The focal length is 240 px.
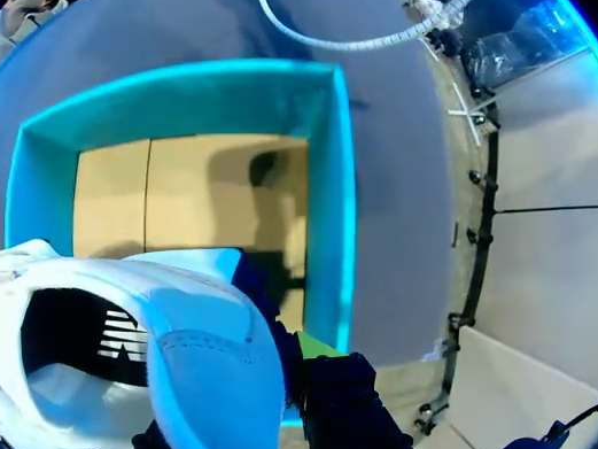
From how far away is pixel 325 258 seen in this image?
216mm

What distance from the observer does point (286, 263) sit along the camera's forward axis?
295mm

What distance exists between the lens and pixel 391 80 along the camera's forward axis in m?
0.331

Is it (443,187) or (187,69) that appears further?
(443,187)

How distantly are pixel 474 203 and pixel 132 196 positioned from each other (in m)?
1.682

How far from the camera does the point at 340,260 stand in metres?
0.172

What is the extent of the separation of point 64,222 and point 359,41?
56.2 cm

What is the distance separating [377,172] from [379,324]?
0.211 m

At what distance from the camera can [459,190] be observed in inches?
49.07

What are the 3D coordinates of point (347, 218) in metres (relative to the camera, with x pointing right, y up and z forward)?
(0.034, 0.004, 0.167)

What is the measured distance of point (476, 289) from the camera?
4.035 ft

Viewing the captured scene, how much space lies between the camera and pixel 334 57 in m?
0.319

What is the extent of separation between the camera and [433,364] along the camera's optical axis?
1181 mm

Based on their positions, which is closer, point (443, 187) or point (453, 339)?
point (443, 187)

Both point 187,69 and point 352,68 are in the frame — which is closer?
point 187,69

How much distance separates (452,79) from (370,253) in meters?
1.861

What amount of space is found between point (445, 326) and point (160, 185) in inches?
62.78

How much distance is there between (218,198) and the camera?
0.942 feet

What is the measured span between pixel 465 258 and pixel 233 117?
151.6 centimetres

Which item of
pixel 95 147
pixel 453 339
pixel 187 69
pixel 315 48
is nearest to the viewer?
pixel 187 69

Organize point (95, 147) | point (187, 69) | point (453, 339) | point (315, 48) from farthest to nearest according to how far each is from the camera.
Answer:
point (453, 339) → point (315, 48) → point (95, 147) → point (187, 69)

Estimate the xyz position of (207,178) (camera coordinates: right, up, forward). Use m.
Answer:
(-0.114, 0.059, 0.286)

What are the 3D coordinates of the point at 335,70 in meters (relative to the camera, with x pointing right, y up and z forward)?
(0.033, 0.125, 0.168)
